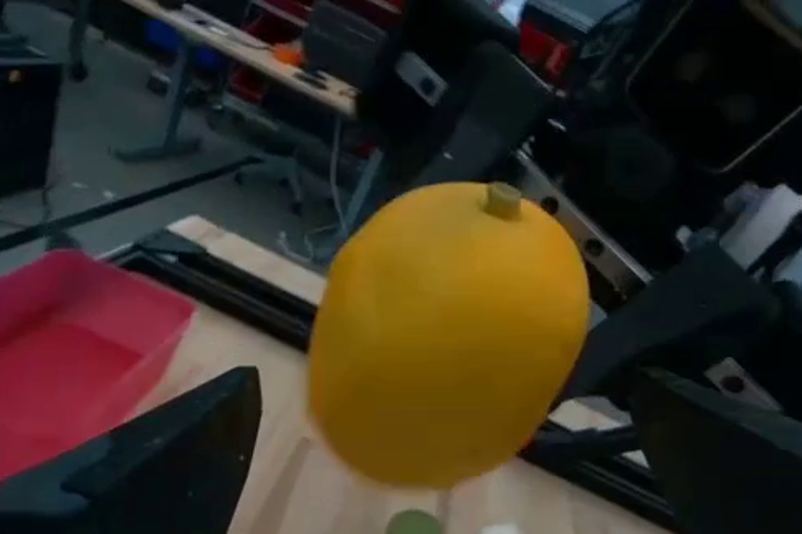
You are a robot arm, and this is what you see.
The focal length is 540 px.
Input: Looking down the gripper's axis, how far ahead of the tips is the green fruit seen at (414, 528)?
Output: Close to 21 cm.
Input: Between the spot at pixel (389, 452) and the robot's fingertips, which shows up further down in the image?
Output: In the image, the spot at pixel (389, 452) appears further down.
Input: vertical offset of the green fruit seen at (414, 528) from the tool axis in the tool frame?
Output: Move the gripper 23 cm down.
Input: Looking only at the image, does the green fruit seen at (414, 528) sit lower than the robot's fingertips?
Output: Yes.
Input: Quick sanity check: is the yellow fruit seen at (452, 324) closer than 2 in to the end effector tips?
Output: yes
